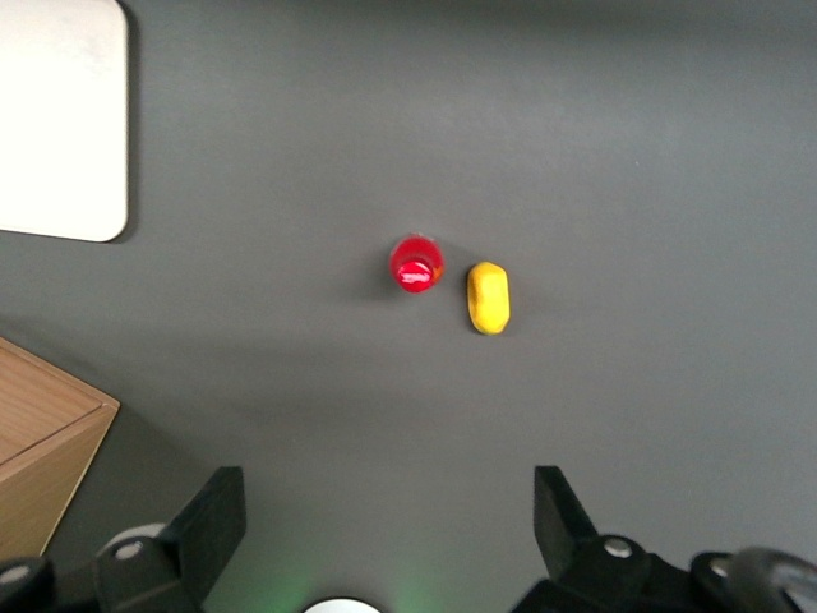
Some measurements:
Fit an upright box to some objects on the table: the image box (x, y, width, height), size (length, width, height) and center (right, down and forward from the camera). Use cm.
1. red plastic cup: [389, 234, 55, 60], [4.5, 4.1, 18.5], [0.8, -4.9, 48.1] cm
2. yellow toy lemon: [467, 262, 44, 73], [7.7, 4.4, 4.8], [8.9, -1.1, 55.7] cm

